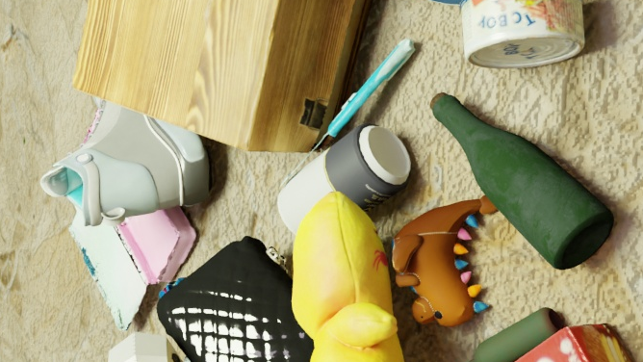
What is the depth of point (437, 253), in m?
0.658
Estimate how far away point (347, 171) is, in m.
0.733
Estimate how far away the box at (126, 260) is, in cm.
103.2
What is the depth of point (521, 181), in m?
0.627
